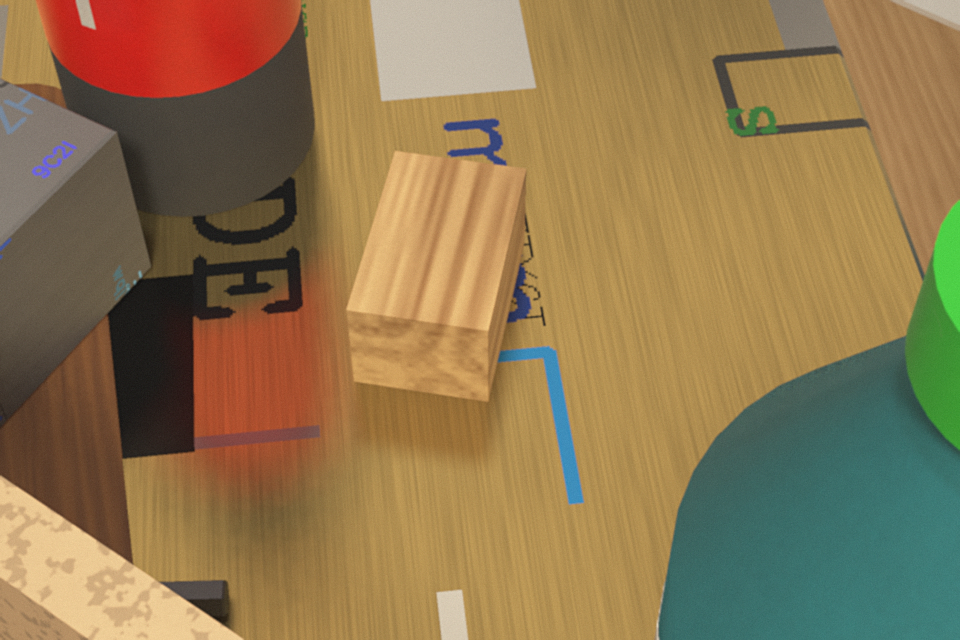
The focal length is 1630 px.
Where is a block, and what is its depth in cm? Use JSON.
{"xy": [438, 276], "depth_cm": 35.1}
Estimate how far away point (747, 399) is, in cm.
36.2
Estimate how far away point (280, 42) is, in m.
0.373
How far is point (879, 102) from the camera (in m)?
1.580
